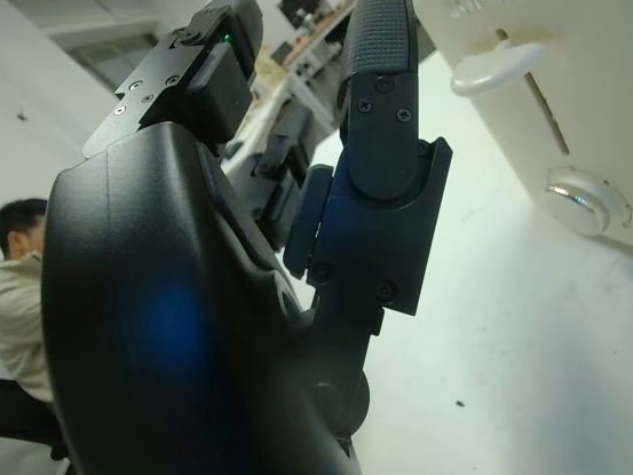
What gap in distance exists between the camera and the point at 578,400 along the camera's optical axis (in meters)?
0.15

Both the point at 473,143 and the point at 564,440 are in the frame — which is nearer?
the point at 564,440

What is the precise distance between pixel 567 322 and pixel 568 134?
0.09 m

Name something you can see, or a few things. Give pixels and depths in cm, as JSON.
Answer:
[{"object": "small white lever", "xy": [493, 68], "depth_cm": 11.1}, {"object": "round silver dial", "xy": [584, 202], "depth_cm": 13.8}]

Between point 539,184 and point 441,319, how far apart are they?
0.10 meters

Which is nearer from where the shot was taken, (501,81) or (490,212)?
(501,81)

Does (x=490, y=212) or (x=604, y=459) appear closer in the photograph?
(x=604, y=459)

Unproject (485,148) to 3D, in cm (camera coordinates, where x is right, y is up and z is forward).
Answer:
(14.3, 7.6, 28.8)

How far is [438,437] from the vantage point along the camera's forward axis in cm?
17.7

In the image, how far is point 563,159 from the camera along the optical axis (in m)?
0.14

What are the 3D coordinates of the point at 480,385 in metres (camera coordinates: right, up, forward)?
(0.082, -0.073, 0.178)

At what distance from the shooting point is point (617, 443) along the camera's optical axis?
0.13 m

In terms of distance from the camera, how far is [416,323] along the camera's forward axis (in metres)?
0.23

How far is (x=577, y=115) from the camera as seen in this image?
0.12 metres

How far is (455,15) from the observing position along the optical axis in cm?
12.4

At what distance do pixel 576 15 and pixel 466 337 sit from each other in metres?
0.16

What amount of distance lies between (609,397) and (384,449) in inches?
4.29

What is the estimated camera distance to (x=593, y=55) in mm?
97
